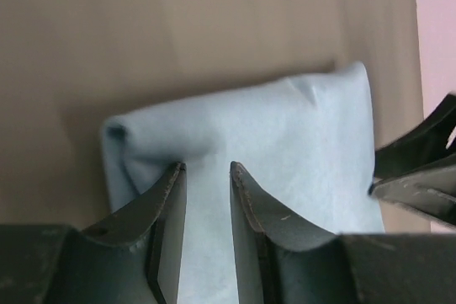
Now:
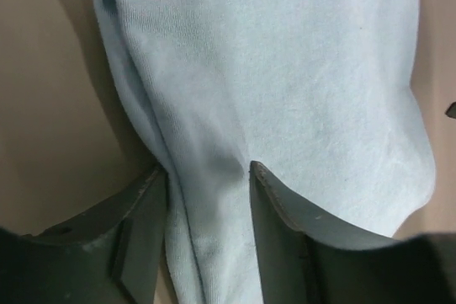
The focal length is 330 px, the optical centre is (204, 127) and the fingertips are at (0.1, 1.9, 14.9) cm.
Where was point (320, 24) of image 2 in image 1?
[291, 143]
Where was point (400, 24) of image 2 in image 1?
[357, 131]
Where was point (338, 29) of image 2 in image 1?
[307, 146]
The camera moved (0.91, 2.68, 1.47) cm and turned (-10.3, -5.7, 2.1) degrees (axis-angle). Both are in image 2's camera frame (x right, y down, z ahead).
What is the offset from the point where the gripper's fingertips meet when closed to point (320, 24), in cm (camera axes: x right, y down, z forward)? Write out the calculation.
Match in image 1: (291, 143)
Lens distortion: small
With the camera's turn undone = (291, 143) rotated by (10.3, 5.7, -2.1) degrees = (328, 79)
Disparity in y = 79 − 24 = 55 px
Pixels from centre = 79 − 127 = -48 px
Depth = (focal length × move down − pixels from centre × move ahead) / disparity = (330 × 2.68 − (-48) × 1.47) / 55 = (884.4 − (-70.56)) / 55 = 954.96 / 55 = 17.4 cm
Right of the camera = (x − centre x) × depth / focal length = (320 − 204) × 17.4 / 330 = 6.1 cm
Down from the camera = (y − centre y) × depth / focal length = (24 − 127) × 17.4 / 330 = -5.4 cm
From the fingertips = (right, down, depth) − fingertips = (6.1, -5.4, 17.4) − (0.1, 1.9, 14.9) = (6.0, -7.3, 2.5) cm
Would the fingertips close on that exact spot? no
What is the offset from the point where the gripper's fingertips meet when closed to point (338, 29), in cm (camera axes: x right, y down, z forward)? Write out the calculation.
Match in image 1: (307, 146)
Lens distortion: small
With the camera's turn undone = (307, 146) rotated by (10.3, 5.7, -2.1) degrees = (345, 81)
Disparity in y = 81 − 29 = 52 px
Pixels from centre = 81 − 127 = -46 px
Depth = (focal length × move down − pixels from centre × move ahead) / disparity = (330 × 2.68 − (-46) × 1.47) / 52 = (884.4 − (-67.62)) / 52 = 952.02 / 52 = 18.3 cm
Right of the camera = (x − centre x) × depth / focal length = (338 − 204) × 18.3 / 330 = 7.4 cm
Down from the camera = (y − centre y) × depth / focal length = (29 − 127) × 18.3 / 330 = -5.4 cm
From the fingertips = (right, down, depth) − fingertips = (7.4, -5.4, 18.3) − (0.1, 1.9, 14.9) = (7.3, -7.3, 3.4) cm
Would the fingertips close on that exact spot? no
